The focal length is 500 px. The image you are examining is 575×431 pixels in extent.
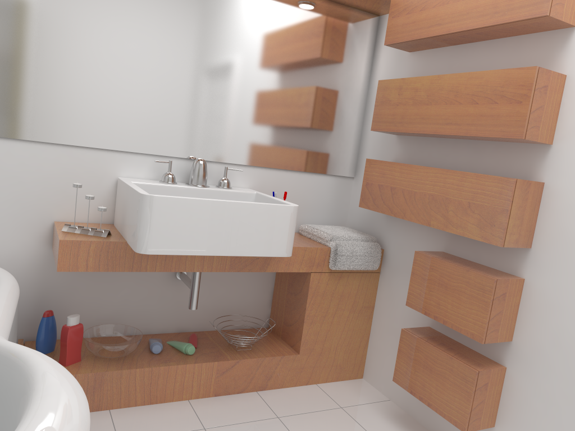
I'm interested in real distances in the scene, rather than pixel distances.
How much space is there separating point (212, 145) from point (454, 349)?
142 centimetres

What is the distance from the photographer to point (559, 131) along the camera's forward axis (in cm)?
176

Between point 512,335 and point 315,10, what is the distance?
1.77 metres

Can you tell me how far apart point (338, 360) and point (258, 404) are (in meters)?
0.51

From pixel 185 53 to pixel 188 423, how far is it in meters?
1.60

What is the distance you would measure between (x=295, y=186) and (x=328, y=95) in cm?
52

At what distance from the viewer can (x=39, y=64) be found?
2009 mm

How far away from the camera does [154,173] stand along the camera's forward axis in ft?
7.58

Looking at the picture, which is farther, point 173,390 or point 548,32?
point 173,390

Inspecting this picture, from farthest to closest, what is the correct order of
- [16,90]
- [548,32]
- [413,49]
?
[413,49]
[16,90]
[548,32]

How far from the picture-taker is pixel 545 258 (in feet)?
5.85

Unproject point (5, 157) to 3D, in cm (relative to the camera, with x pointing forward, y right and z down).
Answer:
(202, -114, -24)

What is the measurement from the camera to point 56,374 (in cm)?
100

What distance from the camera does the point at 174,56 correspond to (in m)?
2.25

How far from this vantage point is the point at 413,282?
2.13 metres

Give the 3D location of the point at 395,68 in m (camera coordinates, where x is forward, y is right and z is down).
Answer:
(2.56, 0.56, -0.76)

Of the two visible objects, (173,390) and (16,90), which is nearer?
(16,90)

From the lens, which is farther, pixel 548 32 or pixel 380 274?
pixel 380 274

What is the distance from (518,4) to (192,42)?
1350 mm

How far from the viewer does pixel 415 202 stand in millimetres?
2146

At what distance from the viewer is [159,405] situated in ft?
6.98

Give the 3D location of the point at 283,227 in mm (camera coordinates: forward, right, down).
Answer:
(2046, -17, 47)

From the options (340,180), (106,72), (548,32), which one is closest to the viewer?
(548,32)
